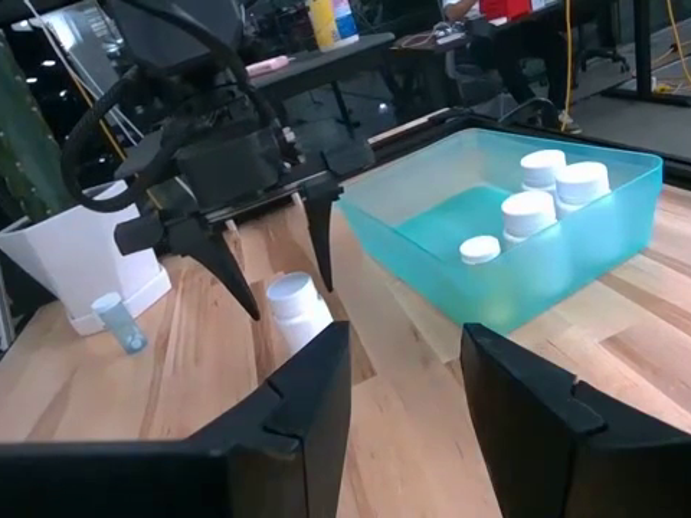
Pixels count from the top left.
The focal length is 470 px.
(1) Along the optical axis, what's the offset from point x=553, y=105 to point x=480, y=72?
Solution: 198.9cm
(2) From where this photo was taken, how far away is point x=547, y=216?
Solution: 31.8cm
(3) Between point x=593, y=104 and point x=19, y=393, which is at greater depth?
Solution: point x=593, y=104
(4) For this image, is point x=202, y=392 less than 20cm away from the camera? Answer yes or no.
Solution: no
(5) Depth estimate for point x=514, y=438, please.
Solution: 7.5cm
